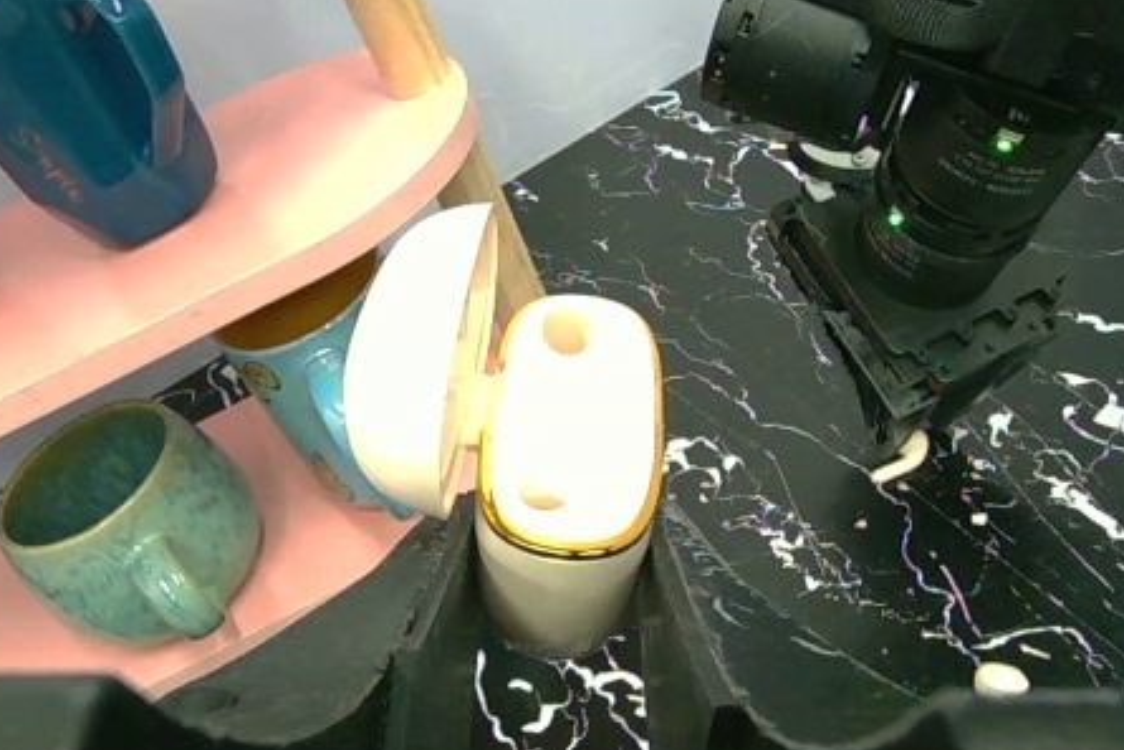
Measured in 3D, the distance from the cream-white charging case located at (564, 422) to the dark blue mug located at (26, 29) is 30.2 centimeters.
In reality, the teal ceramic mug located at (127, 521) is 9.9 centimeters wide.
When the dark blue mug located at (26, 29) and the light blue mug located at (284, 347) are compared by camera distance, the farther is the light blue mug.
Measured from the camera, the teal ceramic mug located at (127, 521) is 41.8 centimeters away.
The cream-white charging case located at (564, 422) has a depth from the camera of 12.9 centimeters.
